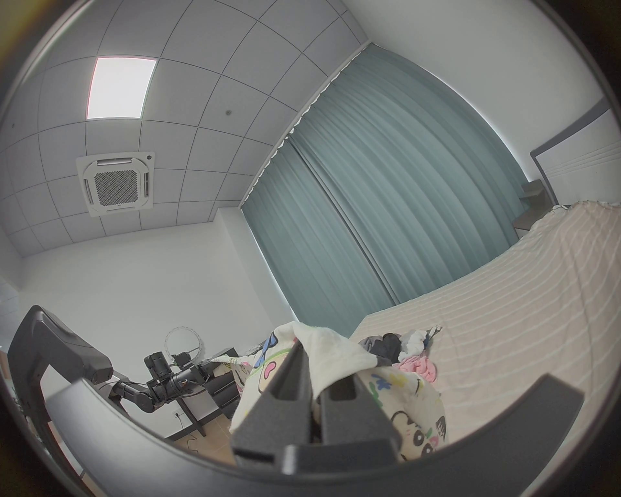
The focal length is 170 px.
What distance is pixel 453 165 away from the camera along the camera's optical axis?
1.08m

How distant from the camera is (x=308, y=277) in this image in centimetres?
233.5

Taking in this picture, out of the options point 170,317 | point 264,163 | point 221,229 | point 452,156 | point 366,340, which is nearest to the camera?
point 366,340

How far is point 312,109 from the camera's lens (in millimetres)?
1784

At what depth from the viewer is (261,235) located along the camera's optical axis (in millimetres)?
2803

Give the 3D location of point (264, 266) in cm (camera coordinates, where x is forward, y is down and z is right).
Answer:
(277.0, 30.5, -77.0)

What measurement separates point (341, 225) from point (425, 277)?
40.86 inches

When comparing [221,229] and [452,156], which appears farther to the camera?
[221,229]

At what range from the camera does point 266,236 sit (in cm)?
272.0

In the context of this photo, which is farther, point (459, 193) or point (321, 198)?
point (321, 198)

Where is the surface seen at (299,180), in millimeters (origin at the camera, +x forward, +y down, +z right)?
(2106, -901, -139)

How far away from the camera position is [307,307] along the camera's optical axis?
8.044 ft

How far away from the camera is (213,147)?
1.69 metres

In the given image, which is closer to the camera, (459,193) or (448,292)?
(448,292)

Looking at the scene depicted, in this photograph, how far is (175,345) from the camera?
1.59m

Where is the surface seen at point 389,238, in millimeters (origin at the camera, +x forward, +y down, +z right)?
(1576, -104, 791)

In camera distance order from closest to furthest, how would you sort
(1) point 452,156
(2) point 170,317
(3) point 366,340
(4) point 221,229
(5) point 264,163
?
(3) point 366,340 → (1) point 452,156 → (2) point 170,317 → (5) point 264,163 → (4) point 221,229

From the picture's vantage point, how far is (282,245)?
2.52m

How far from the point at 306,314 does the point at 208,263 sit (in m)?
1.80

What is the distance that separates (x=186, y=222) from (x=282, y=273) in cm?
194.7

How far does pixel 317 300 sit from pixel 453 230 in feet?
6.02

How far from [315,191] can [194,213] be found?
2099mm

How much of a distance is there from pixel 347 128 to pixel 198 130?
165.4 cm
